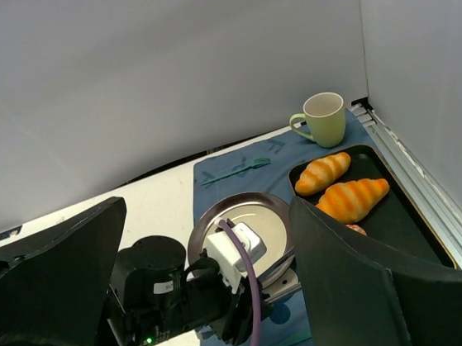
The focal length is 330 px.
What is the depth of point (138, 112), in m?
0.792
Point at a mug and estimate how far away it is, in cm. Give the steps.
Position in the image: (325, 119)
Endpoints: (317, 94), (317, 144)
Apparent size = 144 - 94 = 50 px
True size ≈ 10.9 cm
Depth = focal length · true size / apparent size = 330 · 10.9 / 50 = 71.9 cm
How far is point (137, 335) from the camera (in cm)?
31.9
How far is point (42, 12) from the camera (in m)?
0.619
